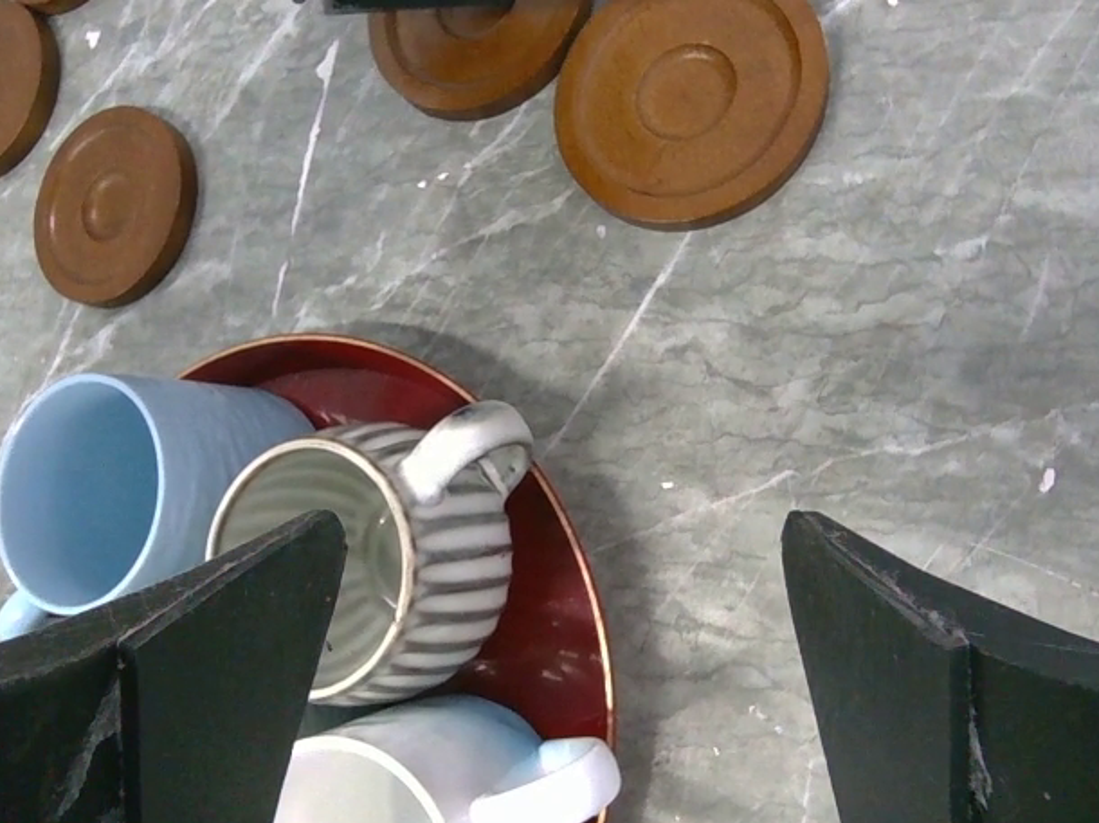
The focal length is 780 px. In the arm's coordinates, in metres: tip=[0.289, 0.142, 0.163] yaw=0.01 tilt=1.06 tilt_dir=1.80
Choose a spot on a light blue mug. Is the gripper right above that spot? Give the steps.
Light blue mug: at (128, 445)
Going straight down, the gripper lands at: (728, 537)
Gap right in the picture: about -0.236 m
Gap up in the picture: about 0.038 m
Picture right, in the arm's axes = (cos(yaw), sin(yaw)) = (cos(0.01), sin(0.01)) = (1.000, 0.010)
Picture up, in the arm's axes = (-sin(yaw), cos(yaw)) = (-0.010, 1.000)
Move = gap right * picture right + gap up * picture up = -0.236 * (1.000, 0.010) + 0.038 * (-0.010, 1.000) = (-0.236, 0.036) m
New position = tip + move = (0.289, 0.142) + (-0.236, 0.036) = (0.053, 0.178) m
Distance to move = sqrt((-0.236)^2 + 0.036^2) = 0.239 m
Lined up (within 0.02 m)? 0.239 >= 0.02, so no
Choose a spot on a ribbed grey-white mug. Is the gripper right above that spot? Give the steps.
Ribbed grey-white mug: at (415, 485)
Going straight down, the gripper lands at: (728, 537)
Gap right in the picture: about -0.084 m
Gap up in the picture: about 0.017 m
Picture right, in the arm's axes = (cos(yaw), sin(yaw)) = (cos(0.01), sin(0.01)) = (1.000, 0.010)
Picture up, in the arm's axes = (-sin(yaw), cos(yaw)) = (-0.010, 1.000)
Move = gap right * picture right + gap up * picture up = -0.084 * (1.000, 0.010) + 0.017 * (-0.010, 1.000) = (-0.084, 0.016) m
New position = tip + move = (0.289, 0.142) + (-0.084, 0.016) = (0.205, 0.158) m
Distance to move = sqrt((-0.084)^2 + 0.016^2) = 0.086 m
Lined up (within 0.02 m)? 0.086 >= 0.02, so no
